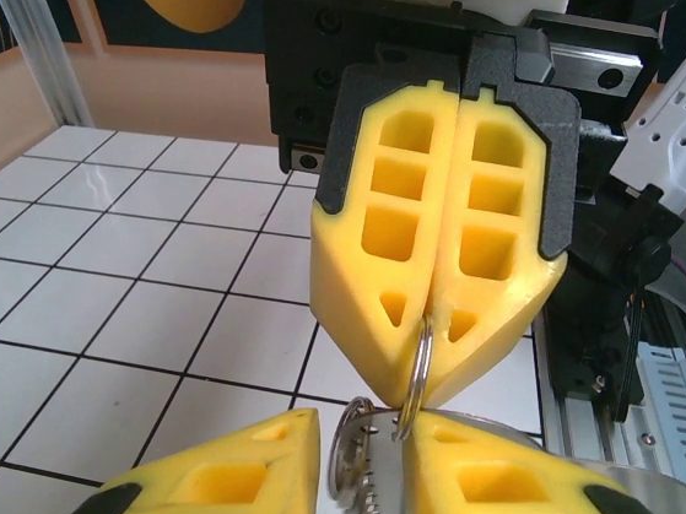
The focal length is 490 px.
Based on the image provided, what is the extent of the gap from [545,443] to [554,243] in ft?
1.097

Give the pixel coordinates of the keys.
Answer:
(356, 481)

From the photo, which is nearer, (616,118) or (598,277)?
(616,118)

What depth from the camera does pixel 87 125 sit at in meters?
0.835

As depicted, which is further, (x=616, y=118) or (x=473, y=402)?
(x=473, y=402)

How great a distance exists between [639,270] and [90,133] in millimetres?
758

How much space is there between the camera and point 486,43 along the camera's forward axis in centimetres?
11.1

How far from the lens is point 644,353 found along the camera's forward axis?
1.411 ft

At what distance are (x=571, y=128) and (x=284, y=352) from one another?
36.9 centimetres

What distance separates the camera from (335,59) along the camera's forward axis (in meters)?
0.126

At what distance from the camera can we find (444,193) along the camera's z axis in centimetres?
9.7

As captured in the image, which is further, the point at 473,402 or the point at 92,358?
the point at 92,358

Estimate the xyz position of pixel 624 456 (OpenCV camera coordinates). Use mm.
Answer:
(212, 151, 358)

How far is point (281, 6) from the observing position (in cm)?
11.8

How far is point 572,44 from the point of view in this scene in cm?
12.4

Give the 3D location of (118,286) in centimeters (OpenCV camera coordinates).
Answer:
(-23.1, 3.0, 50.2)

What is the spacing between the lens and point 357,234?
0.305ft

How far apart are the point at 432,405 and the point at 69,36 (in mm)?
867
